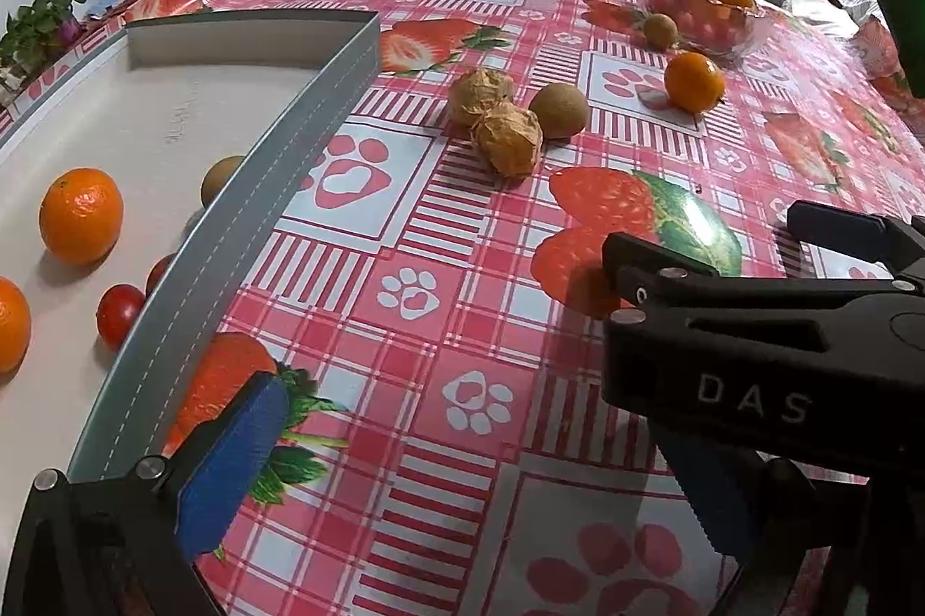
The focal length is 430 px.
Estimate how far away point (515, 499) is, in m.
0.10
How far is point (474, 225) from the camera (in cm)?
15.3
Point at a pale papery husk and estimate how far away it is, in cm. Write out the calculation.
Pixel: (480, 90)
Opposite edges: (448, 114), (505, 73)
Apparent size = √((505 - 448)² + (114 - 73)²) = 70 px
Real size ≈ 3.0 cm
Depth = focal length × real size / apparent size = 430 × 3.0 / 70 = 18.4 cm
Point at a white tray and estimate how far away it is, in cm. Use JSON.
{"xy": [180, 94], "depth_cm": 19.7}
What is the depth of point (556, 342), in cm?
12.6
